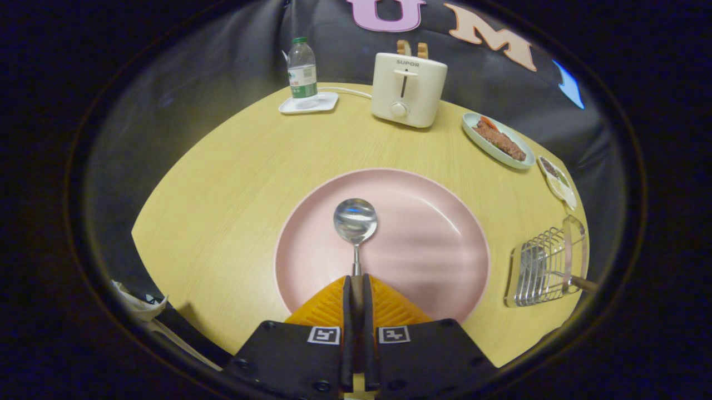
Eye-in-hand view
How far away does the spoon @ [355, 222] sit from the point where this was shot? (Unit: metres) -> 0.18 m
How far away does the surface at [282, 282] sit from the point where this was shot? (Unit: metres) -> 0.14 m
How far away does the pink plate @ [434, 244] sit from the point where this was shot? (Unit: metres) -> 0.18 m
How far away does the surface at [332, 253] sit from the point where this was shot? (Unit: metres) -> 0.17 m
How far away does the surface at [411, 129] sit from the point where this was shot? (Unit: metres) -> 0.31 m
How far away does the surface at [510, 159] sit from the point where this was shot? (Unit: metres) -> 0.24 m
